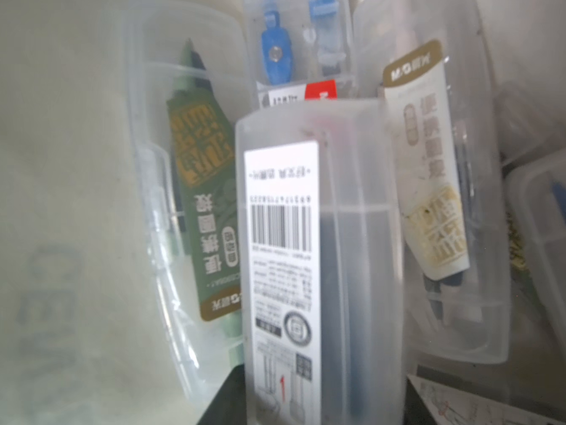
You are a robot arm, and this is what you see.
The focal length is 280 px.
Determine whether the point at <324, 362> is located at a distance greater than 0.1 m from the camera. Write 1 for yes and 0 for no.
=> 0
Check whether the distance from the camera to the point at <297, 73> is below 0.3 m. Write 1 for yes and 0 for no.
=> 1
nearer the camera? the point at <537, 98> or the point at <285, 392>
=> The point at <285, 392>, I think.
